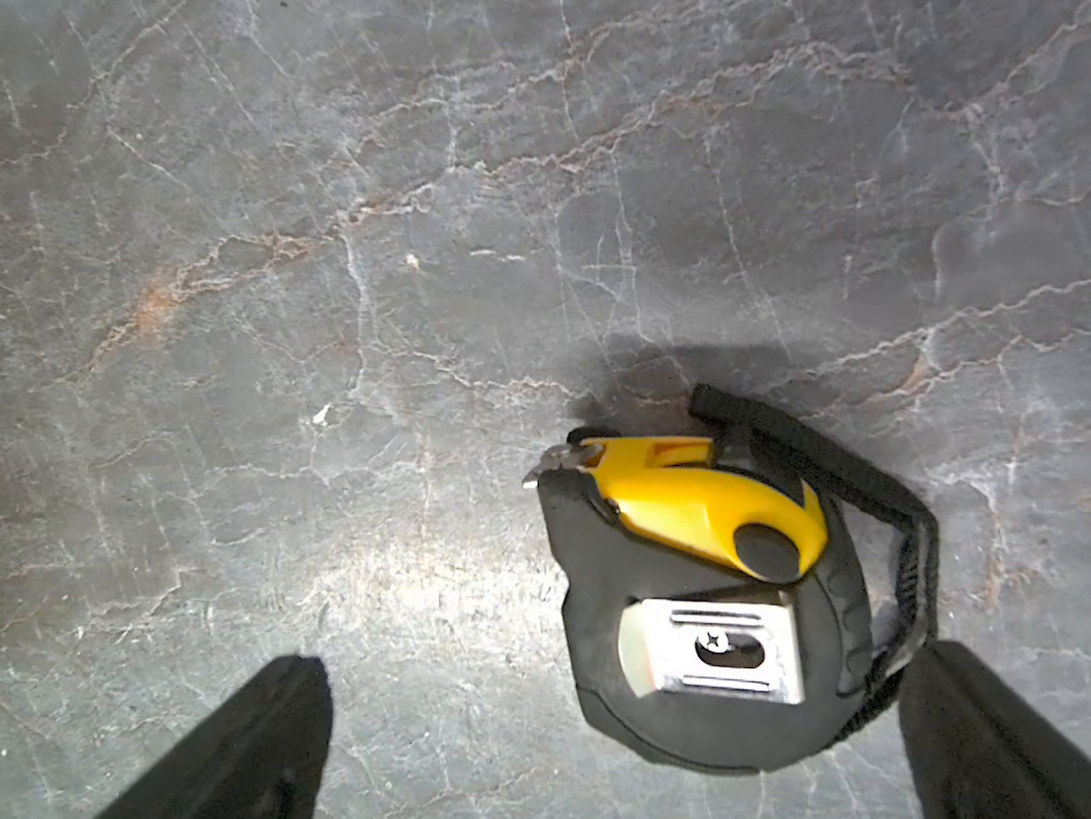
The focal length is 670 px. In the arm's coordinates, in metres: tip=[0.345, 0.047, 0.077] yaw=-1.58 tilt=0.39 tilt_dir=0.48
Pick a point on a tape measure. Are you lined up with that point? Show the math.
Tape measure: pixel (731, 670)
Where the gripper would land: (654, 581)
Offset right in the image ≈ 0.016 m
Offset up in the image ≈ -0.015 m
Image right, in the arm's axes = (cos(yaw), sin(yaw)) = (cos(-1.58), sin(-1.58)) = (-0.009, -1.000)
Image up, in the arm's axes = (-sin(yaw), cos(yaw)) = (1.000, -0.009)
Move = offset right × image right + offset up × image up = 0.016 × (-0.009, -1.000) + (-0.015) × (1.000, -0.009) = (-0.015, -0.016) m
Goal = tip + move = (0.345, 0.047) + (-0.015, -0.016) = (0.330, 0.031) m
Distance to move = √((-0.015)² + (-0.016)²) = 0.022 m
Lined up (within 0.02 m)? 0.022 ≥ 0.02, so no
